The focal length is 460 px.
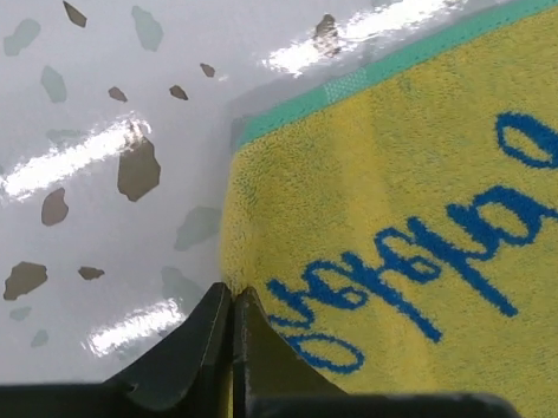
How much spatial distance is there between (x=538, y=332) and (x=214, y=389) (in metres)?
0.14

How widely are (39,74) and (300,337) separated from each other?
0.406ft

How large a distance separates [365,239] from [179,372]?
9.5cm

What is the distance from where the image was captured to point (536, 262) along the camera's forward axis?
165mm

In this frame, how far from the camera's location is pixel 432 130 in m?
0.15

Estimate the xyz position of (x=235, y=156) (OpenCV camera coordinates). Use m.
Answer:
(-0.014, -0.017, 0.150)

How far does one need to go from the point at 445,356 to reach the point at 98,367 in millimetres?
128

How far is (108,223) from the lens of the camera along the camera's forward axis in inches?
6.08

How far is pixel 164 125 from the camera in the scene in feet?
0.49

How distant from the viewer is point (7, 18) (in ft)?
0.46

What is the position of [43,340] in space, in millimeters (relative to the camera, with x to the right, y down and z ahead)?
(-86, 48, 162)

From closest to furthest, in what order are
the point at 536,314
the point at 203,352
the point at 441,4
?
the point at 203,352 < the point at 441,4 < the point at 536,314

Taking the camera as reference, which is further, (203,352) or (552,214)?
(552,214)

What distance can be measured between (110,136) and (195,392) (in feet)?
0.34

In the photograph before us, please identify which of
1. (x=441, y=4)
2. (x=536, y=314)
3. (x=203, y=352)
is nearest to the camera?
(x=203, y=352)

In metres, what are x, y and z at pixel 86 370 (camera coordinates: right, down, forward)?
(-0.071, 0.060, 0.166)

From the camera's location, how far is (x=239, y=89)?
0.15m

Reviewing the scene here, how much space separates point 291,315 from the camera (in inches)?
6.42

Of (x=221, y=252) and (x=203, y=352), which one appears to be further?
(x=221, y=252)

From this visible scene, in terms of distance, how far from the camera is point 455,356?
17.1 centimetres

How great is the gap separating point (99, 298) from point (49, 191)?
41 millimetres

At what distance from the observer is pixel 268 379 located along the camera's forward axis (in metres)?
0.07
